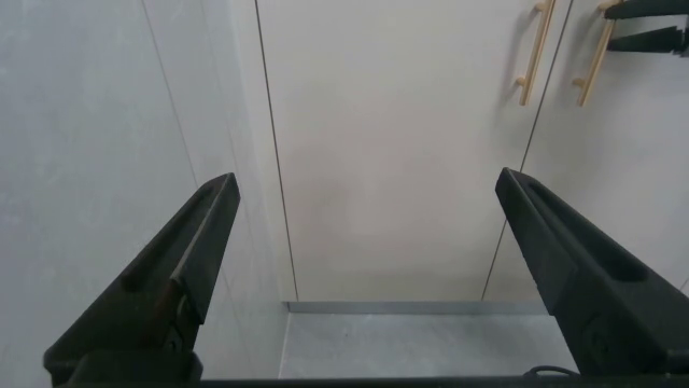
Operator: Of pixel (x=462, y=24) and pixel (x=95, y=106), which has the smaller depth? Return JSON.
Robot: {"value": "pixel (x=95, y=106)"}
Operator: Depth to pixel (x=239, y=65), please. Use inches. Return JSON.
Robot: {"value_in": 18.9}
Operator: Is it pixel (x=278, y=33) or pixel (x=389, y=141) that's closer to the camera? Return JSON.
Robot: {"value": "pixel (x=278, y=33)"}
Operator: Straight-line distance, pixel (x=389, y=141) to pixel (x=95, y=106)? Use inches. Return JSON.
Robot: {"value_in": 15.8}
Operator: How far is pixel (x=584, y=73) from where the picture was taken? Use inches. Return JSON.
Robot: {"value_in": 19.2}
